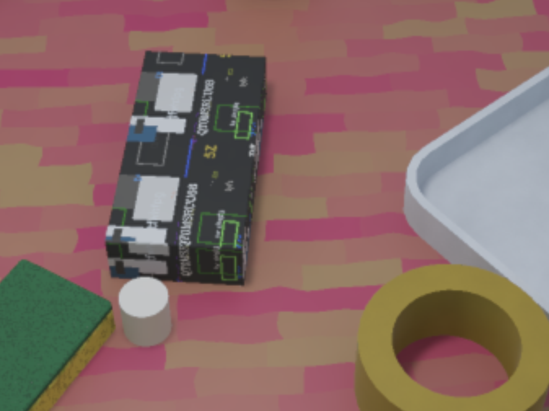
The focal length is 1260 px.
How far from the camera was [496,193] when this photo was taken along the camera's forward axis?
87.6 cm

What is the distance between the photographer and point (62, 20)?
3.281 feet

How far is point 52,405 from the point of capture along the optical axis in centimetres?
76.6

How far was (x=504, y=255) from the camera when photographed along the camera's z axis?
0.840 m

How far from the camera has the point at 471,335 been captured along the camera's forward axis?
31.30 inches

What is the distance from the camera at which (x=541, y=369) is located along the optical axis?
0.728 meters

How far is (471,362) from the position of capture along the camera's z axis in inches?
31.04

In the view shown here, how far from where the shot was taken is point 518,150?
2.959ft
